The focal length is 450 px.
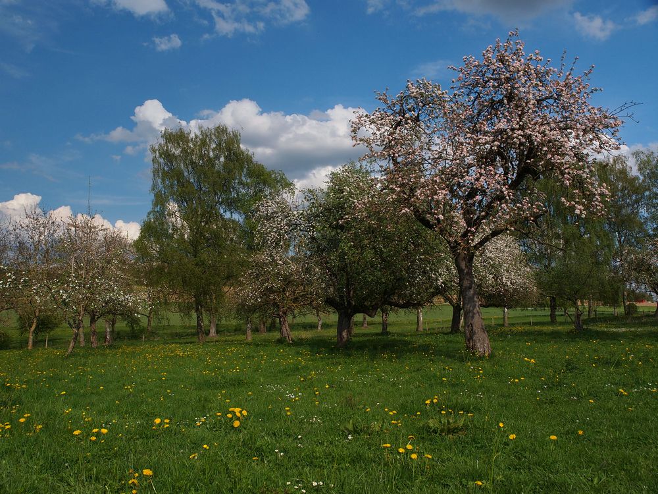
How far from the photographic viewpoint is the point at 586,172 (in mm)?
17625

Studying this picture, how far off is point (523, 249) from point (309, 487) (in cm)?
5297

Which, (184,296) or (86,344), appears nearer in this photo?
(184,296)

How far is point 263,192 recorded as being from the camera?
49375 mm

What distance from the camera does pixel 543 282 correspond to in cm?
3803

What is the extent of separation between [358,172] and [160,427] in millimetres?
22468

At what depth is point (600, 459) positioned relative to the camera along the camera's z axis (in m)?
6.85

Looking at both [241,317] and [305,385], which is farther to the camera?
[241,317]

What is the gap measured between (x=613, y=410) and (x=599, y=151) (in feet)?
38.5

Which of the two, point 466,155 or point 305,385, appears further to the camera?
point 466,155

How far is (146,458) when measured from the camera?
23.1 ft

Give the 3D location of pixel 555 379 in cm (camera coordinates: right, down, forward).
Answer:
(670, 392, 1330)

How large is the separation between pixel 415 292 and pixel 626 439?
1872 centimetres

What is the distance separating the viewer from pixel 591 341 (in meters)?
24.0

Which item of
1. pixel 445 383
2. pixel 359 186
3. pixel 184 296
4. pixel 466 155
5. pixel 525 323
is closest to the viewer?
pixel 445 383

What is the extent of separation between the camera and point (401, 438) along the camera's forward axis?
786 cm

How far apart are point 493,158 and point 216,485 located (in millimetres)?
16513

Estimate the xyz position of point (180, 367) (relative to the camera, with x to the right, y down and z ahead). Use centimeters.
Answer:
(-623, 504, 1888)

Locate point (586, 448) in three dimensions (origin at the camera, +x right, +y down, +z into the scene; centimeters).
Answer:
(420, 329, 734)

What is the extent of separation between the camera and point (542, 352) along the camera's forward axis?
19453mm

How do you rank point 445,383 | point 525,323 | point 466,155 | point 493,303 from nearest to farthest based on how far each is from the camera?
point 445,383 → point 466,155 → point 493,303 → point 525,323

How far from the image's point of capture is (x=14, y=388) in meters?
13.8

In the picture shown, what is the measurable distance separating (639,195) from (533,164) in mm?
45924
